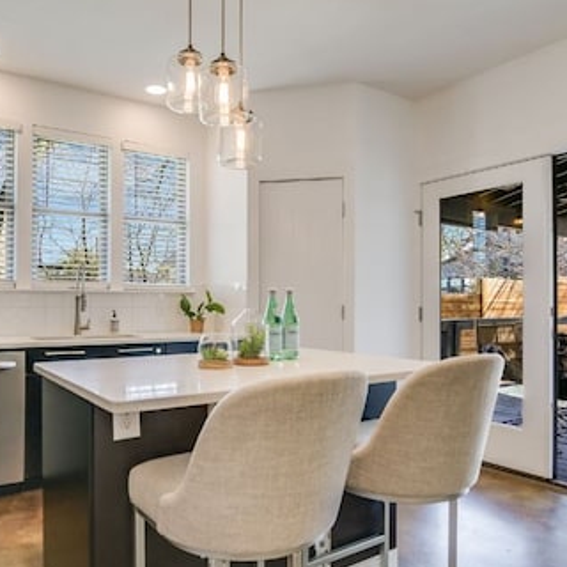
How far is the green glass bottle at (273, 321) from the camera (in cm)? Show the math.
Opposite edges: (271, 289), (275, 361)
Physical size ≈ 30.8 cm
Size in pixels = √((275 − 271)² + (361 − 289)²) = 72 px
Focal length ≈ 530 px
Distance from the camera = focal length × physical size ÷ size in pixels = 530 × 30.8 ÷ 72 = 226.7 cm
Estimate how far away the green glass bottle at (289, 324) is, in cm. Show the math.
Opposite edges: (290, 290), (290, 360)
Physical size ≈ 30.6 cm
Size in pixels = 360 − 290 = 70 px
Distance from the camera = focal length × physical size ÷ size in pixels = 530 × 30.6 ÷ 70 = 231.7 cm
